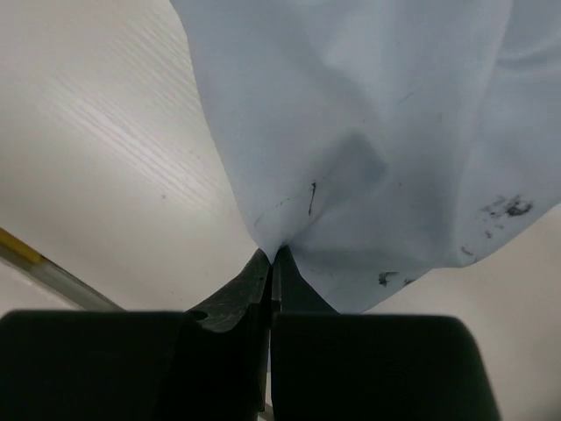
Operator: What's the depth to the fabric at pixel x=368, y=132 in centimetres?
Robot: 18.0 centimetres.
Operator: The surface at x=161, y=52: less than 10 centimetres from camera? Answer yes or no.
Robot: No.
Operator: For the log: distance between the surface at x=148, y=179 and the fabric at pixel x=368, y=132 in centimetres?
Robot: 12.8 centimetres.
Operator: The surface at x=293, y=172 — depth in centimetres?
Robot: 17.7 centimetres.
Operator: how far is the surface at x=423, y=280 from the surface at x=457, y=288 in real life
Report lengths in centimetres.
Robot: 2.3 centimetres.
Operator: Judge whether the surface at x=110, y=299 lies more than 10 centimetres away from the camera. Answer yes or no.
Robot: Yes.
Operator: Where along the depth axis is the surface at x=148, y=179, counting from the camera in centimetres?
Robot: 20.2 centimetres.
